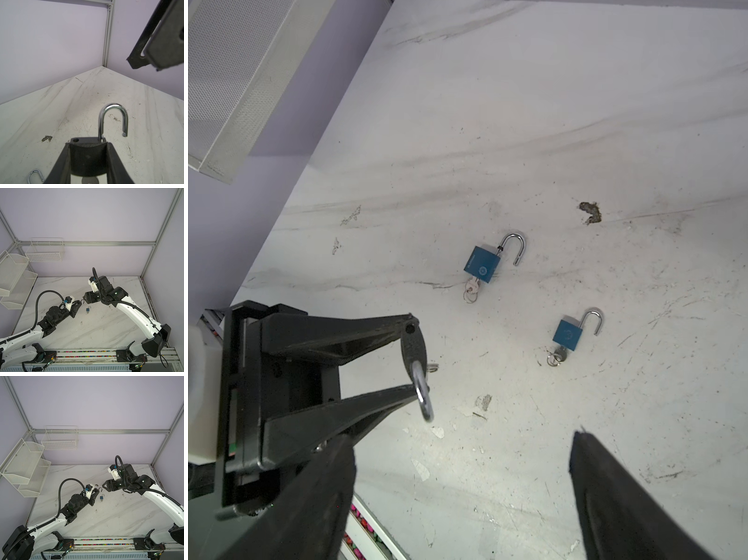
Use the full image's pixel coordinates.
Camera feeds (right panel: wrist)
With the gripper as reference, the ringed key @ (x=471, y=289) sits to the right.
